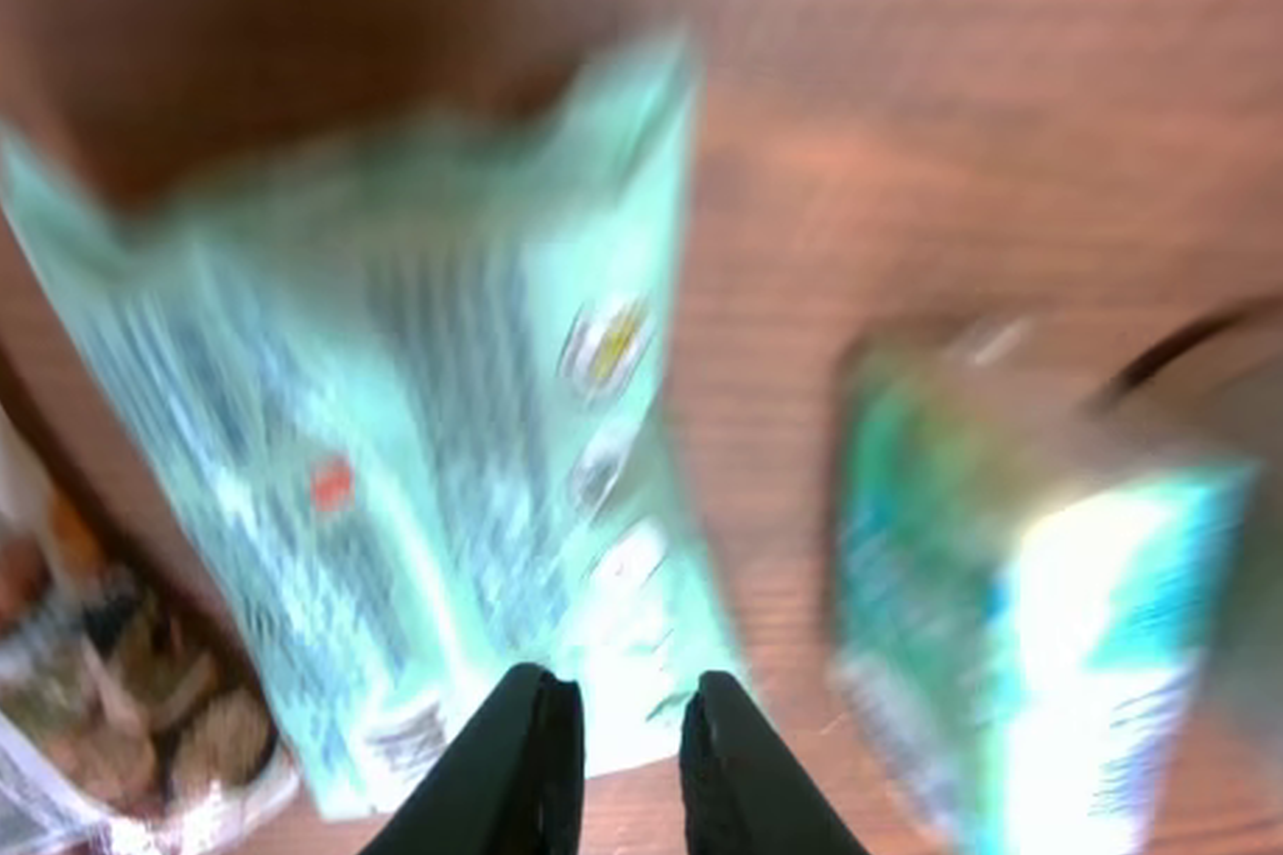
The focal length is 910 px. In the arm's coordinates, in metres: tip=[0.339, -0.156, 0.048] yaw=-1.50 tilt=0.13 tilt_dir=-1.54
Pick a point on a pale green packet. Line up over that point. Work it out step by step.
Pale green packet: at (367, 328)
Spot straight below the gripper: (580, 510)
Error right in the image: about -0.026 m
Error up in the image: about 0.032 m
Image right, in the arm's axes = (cos(yaw), sin(yaw)) = (cos(-1.50), sin(-1.50)) = (0.071, -0.997)
Image up, in the arm's axes = (-sin(yaw), cos(yaw)) = (0.997, 0.071)
Move = error right * image right + error up * image up = -0.026 * (0.071, -0.997) + 0.032 * (0.997, 0.071) = (0.030, 0.028) m
Target = tip + move = (0.339, -0.156) + (0.030, 0.028) = (0.369, -0.128) m
Length of the move = sqrt(0.030^2 + 0.028^2) = 0.041 m
Lined up to begin with (within 0.02 m)? 0.041 >= 0.02, so no
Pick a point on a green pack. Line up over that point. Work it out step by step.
Green pack: at (1038, 518)
Spot straight below the gripper: (580, 510)
Error right in the image: about 0.051 m
Error up in the image: about 0.013 m
Image right, in the arm's axes = (cos(yaw), sin(yaw)) = (cos(-1.50), sin(-1.50)) = (0.071, -0.997)
Image up, in the arm's axes = (-sin(yaw), cos(yaw)) = (0.997, 0.071)
Move = error right * image right + error up * image up = 0.051 * (0.071, -0.997) + 0.013 * (0.997, 0.071) = (0.017, -0.050) m
Target = tip + move = (0.339, -0.156) + (0.017, -0.050) = (0.356, -0.206) m
Length of the move = sqrt(0.017^2 + (-0.050)^2) = 0.053 m
Lined up to begin with (within 0.02 m)? 0.053 >= 0.02, so no
